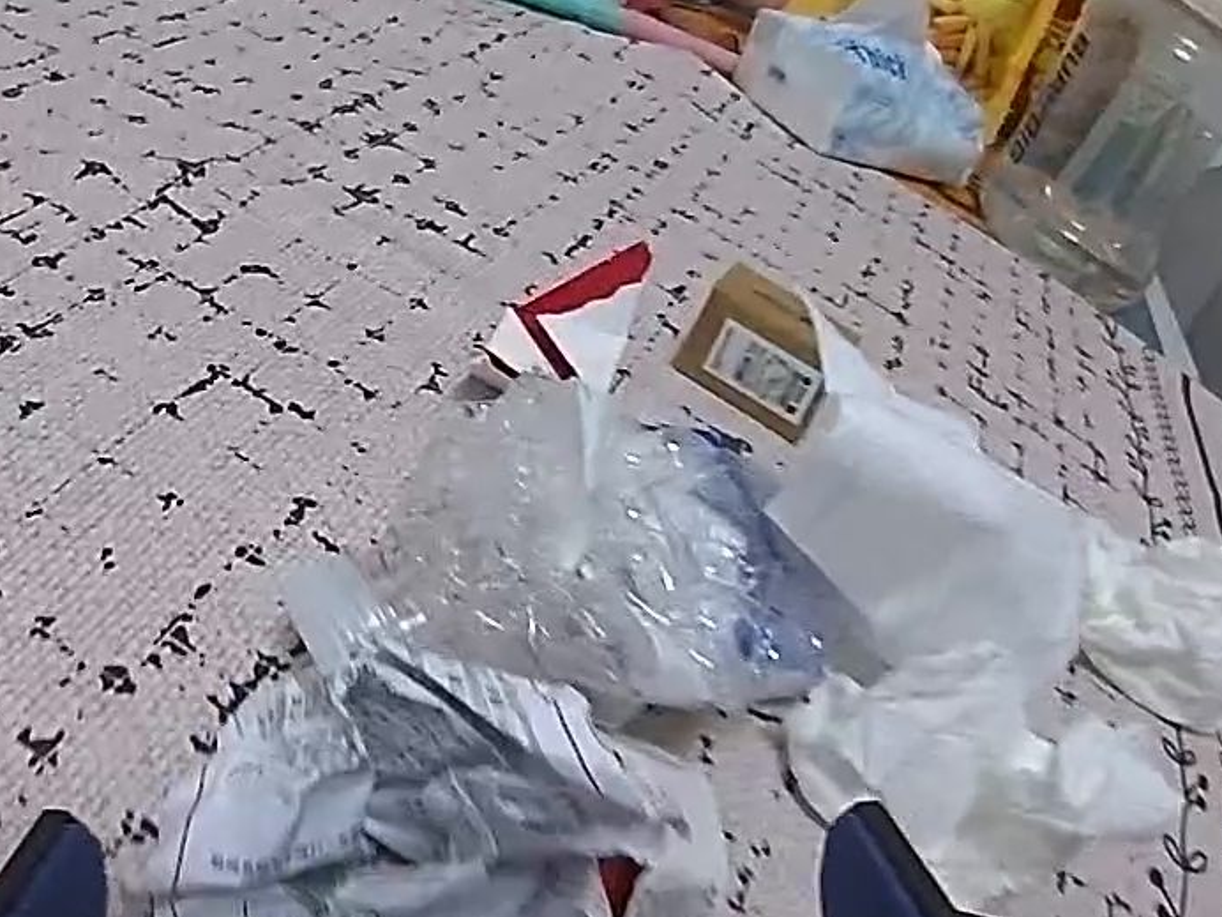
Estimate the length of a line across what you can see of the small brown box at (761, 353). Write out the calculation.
Physical size ≈ 3.9 cm
Endpoints: (731, 405), (796, 295)
Apparent size = √((796 − 731)² + (405 − 295)²) = 128 px
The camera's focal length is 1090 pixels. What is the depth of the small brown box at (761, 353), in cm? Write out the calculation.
Depth = focal length × physical size / apparent size = 1090 × 3.9 / 128 = 33.2 cm
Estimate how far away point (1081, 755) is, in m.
0.182
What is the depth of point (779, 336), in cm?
30.3
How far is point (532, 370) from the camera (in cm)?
29.2
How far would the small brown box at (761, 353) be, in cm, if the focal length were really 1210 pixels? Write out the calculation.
Depth = focal length × physical size / apparent size = 1210 × 3.9 / 128 = 36.9 cm
